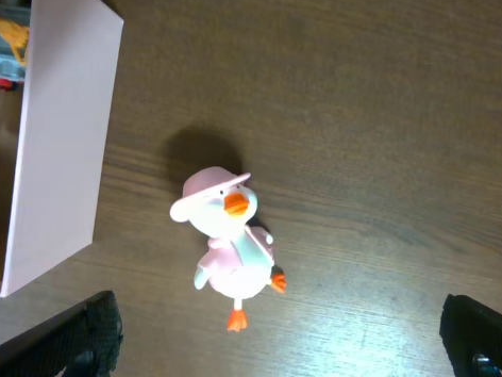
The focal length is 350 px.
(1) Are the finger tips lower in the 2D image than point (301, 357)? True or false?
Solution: False.
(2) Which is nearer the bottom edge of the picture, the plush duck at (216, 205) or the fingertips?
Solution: The fingertips are nearer the bottom of the picture than the plush duck at (216, 205).
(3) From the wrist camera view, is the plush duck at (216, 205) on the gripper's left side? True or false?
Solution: true
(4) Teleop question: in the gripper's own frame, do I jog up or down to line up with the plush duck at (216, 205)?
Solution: In the gripper frame, the vertical direction toward the plush duck at (216, 205) is down.
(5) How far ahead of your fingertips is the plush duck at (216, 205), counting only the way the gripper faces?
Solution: Projected onto the approach axis, the distance from the fingertips to the plush duck at (216, 205) comes to 14.6 centimetres.
